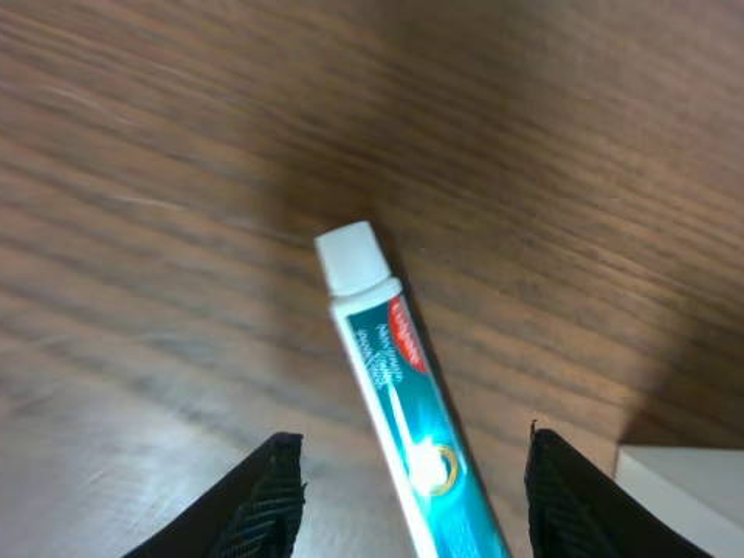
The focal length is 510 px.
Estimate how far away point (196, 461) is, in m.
0.15
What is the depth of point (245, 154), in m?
0.15
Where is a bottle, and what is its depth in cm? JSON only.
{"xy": [436, 479], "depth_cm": 15.0}
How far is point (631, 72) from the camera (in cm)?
17.6
